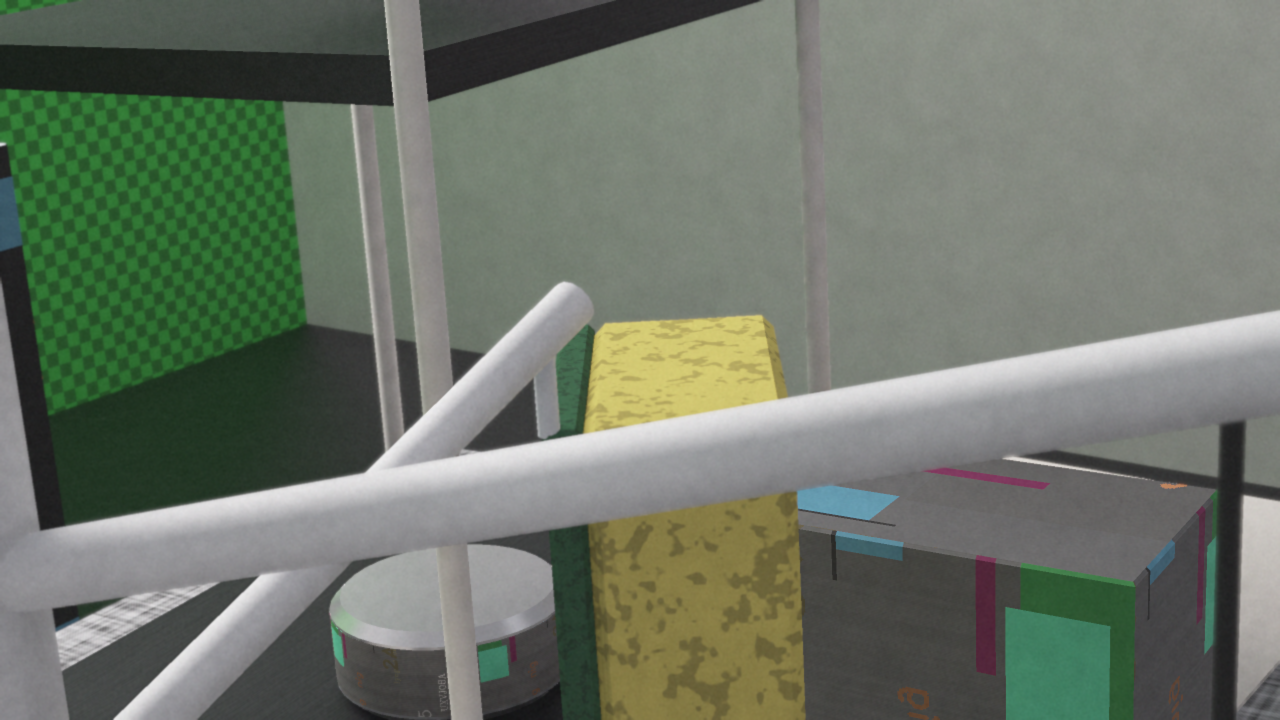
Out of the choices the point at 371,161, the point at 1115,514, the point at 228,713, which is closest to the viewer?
the point at 1115,514

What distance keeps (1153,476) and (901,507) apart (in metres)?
2.820

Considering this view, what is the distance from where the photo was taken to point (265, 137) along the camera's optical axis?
13.701 ft

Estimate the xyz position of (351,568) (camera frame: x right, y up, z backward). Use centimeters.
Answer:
(-11.9, -8.6, -82.5)

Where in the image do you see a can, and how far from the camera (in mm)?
(409, 634), 677 mm

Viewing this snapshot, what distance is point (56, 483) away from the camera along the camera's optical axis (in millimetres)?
1208

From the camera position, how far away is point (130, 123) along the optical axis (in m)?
3.888

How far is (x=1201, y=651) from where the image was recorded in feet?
1.539

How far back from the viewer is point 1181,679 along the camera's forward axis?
0.457 meters

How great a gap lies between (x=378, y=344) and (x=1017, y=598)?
0.507m

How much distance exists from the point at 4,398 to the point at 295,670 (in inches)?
21.00

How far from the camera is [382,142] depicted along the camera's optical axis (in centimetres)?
406.1

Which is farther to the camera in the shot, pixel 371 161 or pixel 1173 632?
pixel 371 161

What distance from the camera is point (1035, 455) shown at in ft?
10.838

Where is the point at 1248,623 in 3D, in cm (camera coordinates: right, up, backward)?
(23.1, -10.0, -75.9)

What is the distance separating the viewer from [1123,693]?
42.8 cm

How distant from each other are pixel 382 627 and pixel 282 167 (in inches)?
143.33

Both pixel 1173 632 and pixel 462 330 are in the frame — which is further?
pixel 462 330
